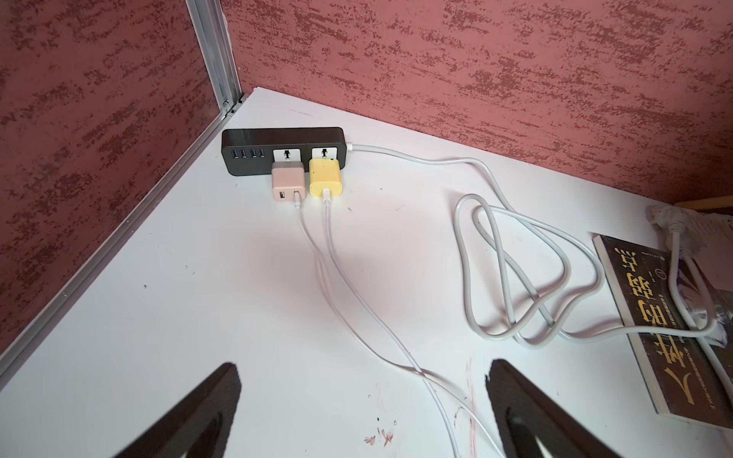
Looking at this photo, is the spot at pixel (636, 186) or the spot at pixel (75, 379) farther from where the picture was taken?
The spot at pixel (636, 186)
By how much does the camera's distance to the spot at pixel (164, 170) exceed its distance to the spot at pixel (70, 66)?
14.6 cm
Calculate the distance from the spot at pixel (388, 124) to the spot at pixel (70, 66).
39.5 cm
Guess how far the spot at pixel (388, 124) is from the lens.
46.6 cm
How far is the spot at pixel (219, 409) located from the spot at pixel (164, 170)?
43.1 cm
